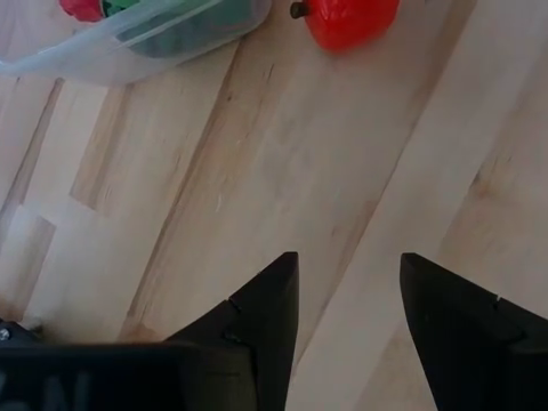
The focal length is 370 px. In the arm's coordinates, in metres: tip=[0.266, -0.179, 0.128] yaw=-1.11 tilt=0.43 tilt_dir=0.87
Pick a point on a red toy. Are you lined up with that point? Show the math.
Red toy: pixel (346, 22)
Going straight down, the gripper lands at: (370, 246)
Gap right in the picture ≈ -0.011 m
Gap up in the picture ≈ 0.131 m
Picture right, in the arm's axes = (cos(yaw), sin(yaw)) = (cos(-1.11), sin(-1.11)) = (0.445, -0.896)
Picture up, in the arm's axes = (-sin(yaw), cos(yaw)) = (0.896, 0.445)
Move = gap right × picture right + gap up × picture up = -0.011 × (0.445, -0.896) + 0.131 × (0.896, 0.445) = (0.112, 0.068) m
Goal = tip + move = (0.266, -0.179) + (0.112, 0.068) = (0.378, -0.111) m
Distance to move = √(0.112² + 0.068²) = 0.131 m
Lined up (within 0.02 m)? 0.131 ≥ 0.02, so no
